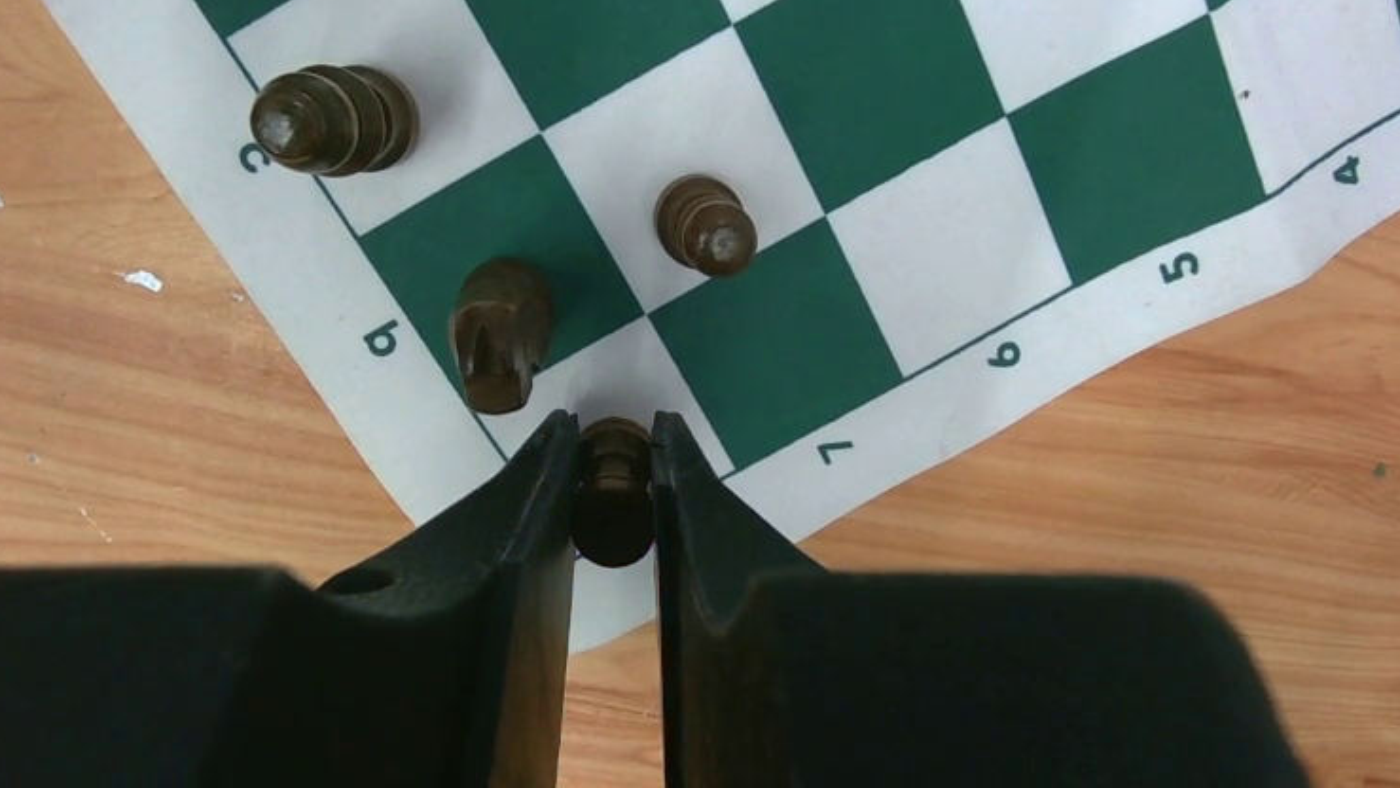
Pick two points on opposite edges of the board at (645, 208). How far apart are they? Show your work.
Real size ≈ 22.7 cm
Endpoints: (190, 208), (1397, 208)
Apparent size = 1397 - 190 = 1207 px
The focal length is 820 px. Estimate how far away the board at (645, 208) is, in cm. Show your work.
Depth = focal length * real size / apparent size = 820 * 22.7 / 1207 = 15.4 cm
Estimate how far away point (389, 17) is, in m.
0.133
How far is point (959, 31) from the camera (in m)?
0.142
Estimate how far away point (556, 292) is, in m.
0.148
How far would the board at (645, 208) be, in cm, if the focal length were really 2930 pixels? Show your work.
Depth = focal length * real size / apparent size = 2930 * 22.7 / 1207 = 55.1 cm
